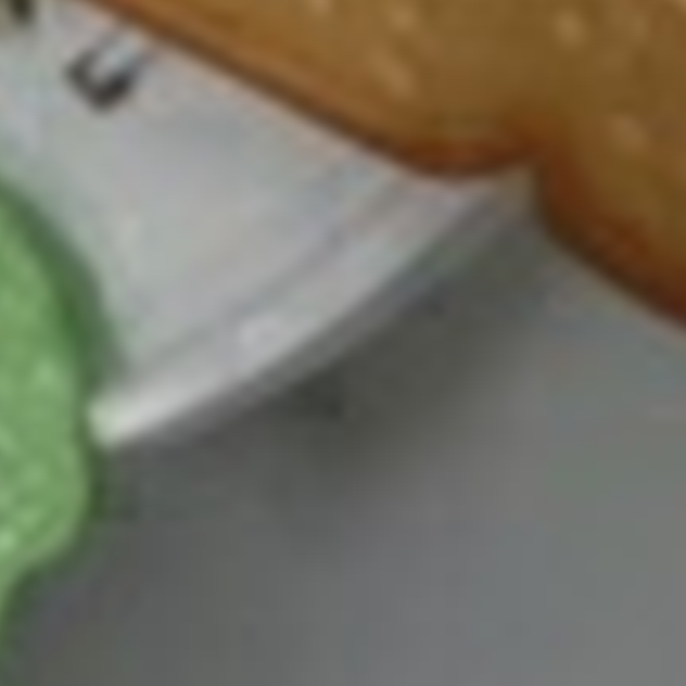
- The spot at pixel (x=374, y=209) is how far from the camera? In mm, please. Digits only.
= 182
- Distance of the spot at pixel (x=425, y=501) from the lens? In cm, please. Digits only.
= 29.7
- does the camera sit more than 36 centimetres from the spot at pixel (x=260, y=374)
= no
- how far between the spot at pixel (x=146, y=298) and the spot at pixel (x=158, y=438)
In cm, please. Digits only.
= 1.5
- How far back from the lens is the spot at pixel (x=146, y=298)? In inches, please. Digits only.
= 7.9
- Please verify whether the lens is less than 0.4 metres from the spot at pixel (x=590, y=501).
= yes
